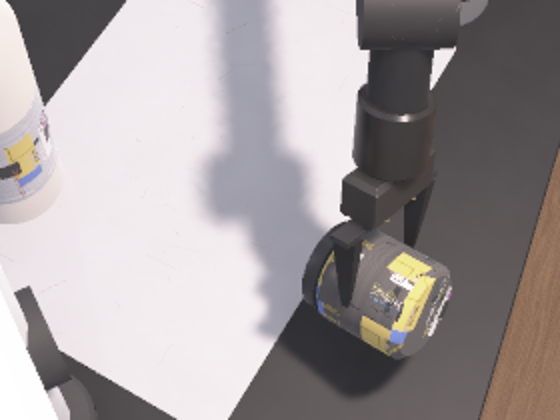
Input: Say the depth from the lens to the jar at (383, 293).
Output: Depth: 92.7 cm.
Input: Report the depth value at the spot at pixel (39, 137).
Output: Approximately 100.4 cm.
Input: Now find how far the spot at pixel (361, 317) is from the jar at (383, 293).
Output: About 2.7 cm, straight-line.
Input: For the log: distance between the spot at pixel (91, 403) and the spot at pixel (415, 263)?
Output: Around 28.2 cm.
